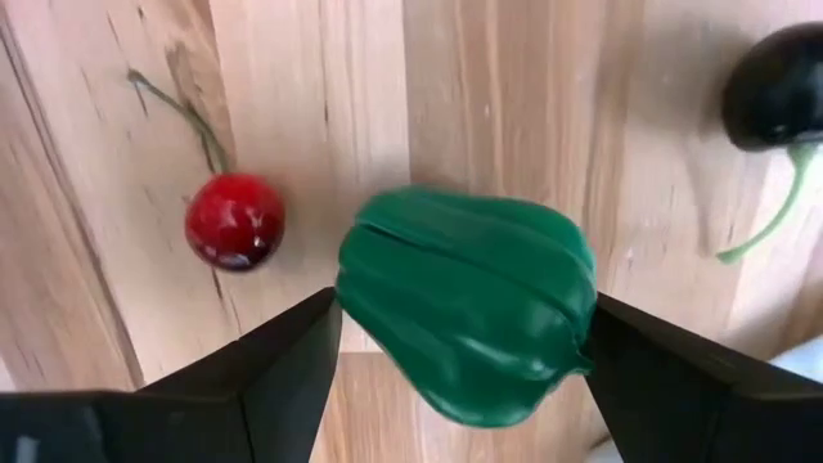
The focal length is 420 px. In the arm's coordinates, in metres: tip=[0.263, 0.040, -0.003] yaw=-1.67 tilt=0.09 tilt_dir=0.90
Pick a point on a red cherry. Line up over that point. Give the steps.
Red cherry: at (234, 220)
Going straight down, the gripper lands at: (459, 303)
Offset right in the image ≈ -0.052 m
Offset up in the image ≈ 0.025 m
Image right, in the arm's axes = (cos(yaw), sin(yaw)) = (cos(-1.67), sin(-1.67)) = (-0.099, -0.995)
Image up, in the arm's axes = (-sin(yaw), cos(yaw)) = (0.995, -0.099)
Move = offset right × image right + offset up × image up = -0.052 × (-0.099, -0.995) + 0.025 × (0.995, -0.099) = (0.030, 0.049) m
New position = tip + move = (0.263, 0.040) + (0.030, 0.049) = (0.293, 0.089) m
Distance to move = √(0.030² + 0.049²) = 0.057 m
Lined up to begin with (within 0.02 m)? 0.057 ≥ 0.02, so no
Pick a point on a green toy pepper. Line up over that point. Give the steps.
Green toy pepper: at (464, 302)
Going straight down, the gripper lands at: (459, 303)
Offset right in the image ≈ 0.001 m
Offset up in the image ≈ 0.014 m
Image right, in the arm's axes = (cos(yaw), sin(yaw)) = (cos(-1.67), sin(-1.67)) = (-0.099, -0.995)
Image up, in the arm's axes = (-sin(yaw), cos(yaw)) = (0.995, -0.099)
Move = offset right × image right + offset up × image up = 0.001 × (-0.099, -0.995) + 0.014 × (0.995, -0.099) = (0.014, -0.002) m
New position = tip + move = (0.263, 0.040) + (0.014, -0.002) = (0.277, 0.038) m
Distance to move = √(0.014² + (-0.002)²) = 0.014 m
Lined up to begin with (within 0.02 m)? 0.014 < 0.02, so yes
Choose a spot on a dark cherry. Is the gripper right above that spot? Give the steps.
Dark cherry: at (772, 89)
Going straight down, the gripper lands at: (459, 303)
Offset right in the image ≈ 0.060 m
Offset up in the image ≈ 0.053 m
Image right, in the arm's axes = (cos(yaw), sin(yaw)) = (cos(-1.67), sin(-1.67)) = (-0.099, -0.995)
Image up, in the arm's axes = (-sin(yaw), cos(yaw)) = (0.995, -0.099)
Move = offset right × image right + offset up × image up = 0.060 × (-0.099, -0.995) + 0.053 × (0.995, -0.099) = (0.047, -0.065) m
New position = tip + move = (0.263, 0.040) + (0.047, -0.065) = (0.310, -0.025) m
Distance to move = √(0.047² + (-0.065)²) = 0.080 m
Lined up (within 0.02 m)? 0.080 ≥ 0.02, so no
